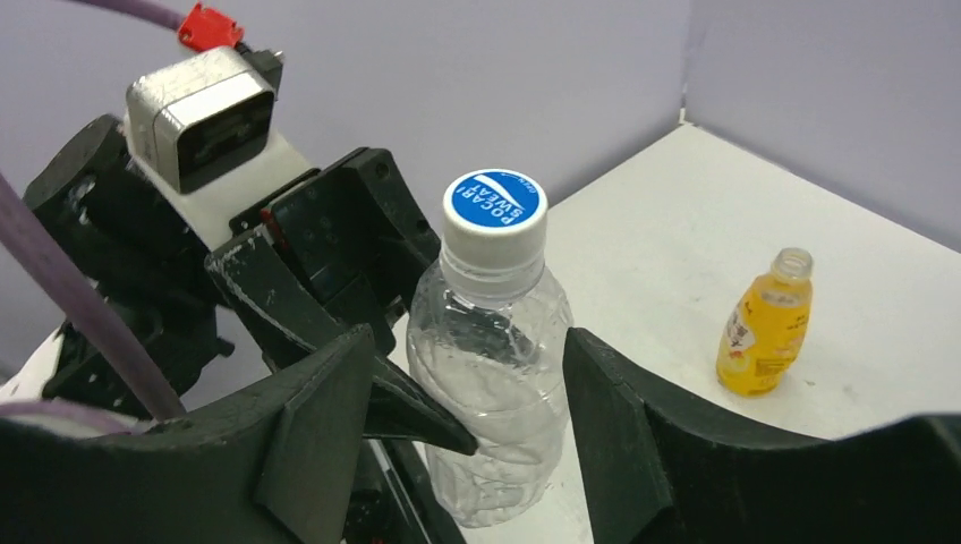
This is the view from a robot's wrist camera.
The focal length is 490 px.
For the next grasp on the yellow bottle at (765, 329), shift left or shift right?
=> right
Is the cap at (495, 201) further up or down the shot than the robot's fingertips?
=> up
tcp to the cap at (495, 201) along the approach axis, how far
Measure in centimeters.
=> 2 centimeters
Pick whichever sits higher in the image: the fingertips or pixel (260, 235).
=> pixel (260, 235)
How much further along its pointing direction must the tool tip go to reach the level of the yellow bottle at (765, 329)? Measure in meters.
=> 0.18 meters
